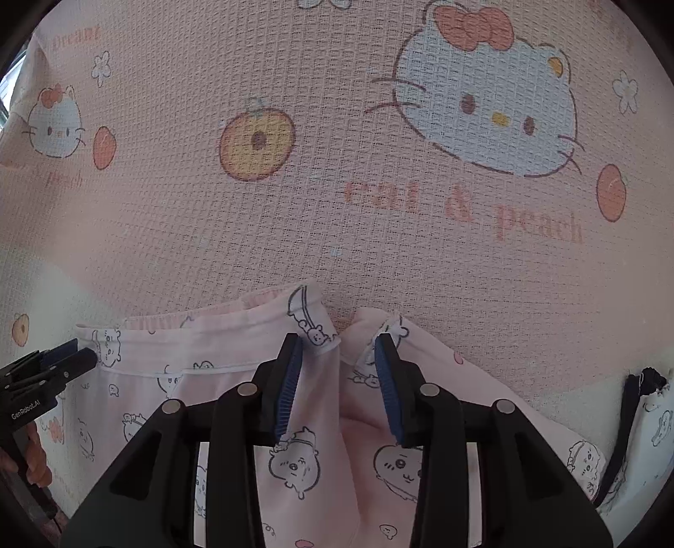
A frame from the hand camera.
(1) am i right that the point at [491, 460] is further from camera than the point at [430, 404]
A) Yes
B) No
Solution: B) No
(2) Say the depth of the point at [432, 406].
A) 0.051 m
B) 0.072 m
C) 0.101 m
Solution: B) 0.072 m
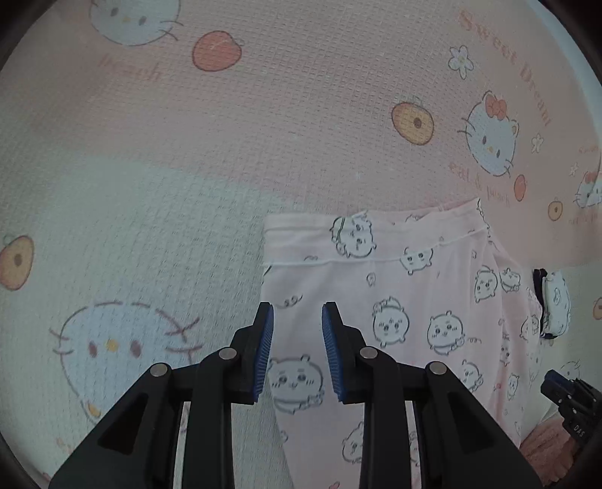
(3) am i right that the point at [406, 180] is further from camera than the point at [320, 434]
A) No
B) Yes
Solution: B) Yes
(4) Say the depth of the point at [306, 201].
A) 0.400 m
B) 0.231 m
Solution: B) 0.231 m
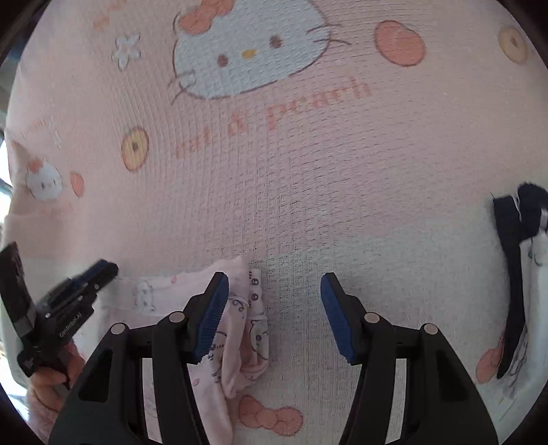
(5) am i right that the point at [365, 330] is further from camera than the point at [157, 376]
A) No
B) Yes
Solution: B) Yes
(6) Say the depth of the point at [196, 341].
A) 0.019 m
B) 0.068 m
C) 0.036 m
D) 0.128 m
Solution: B) 0.068 m
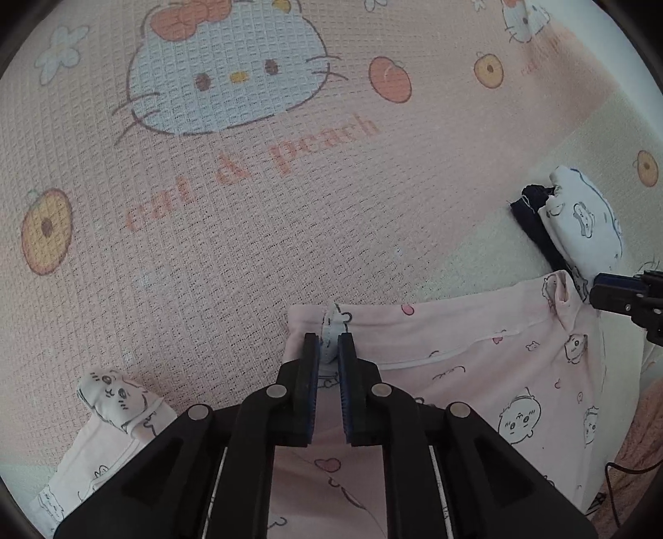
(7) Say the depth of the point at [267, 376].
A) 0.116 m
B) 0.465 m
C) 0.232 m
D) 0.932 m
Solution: A) 0.116 m
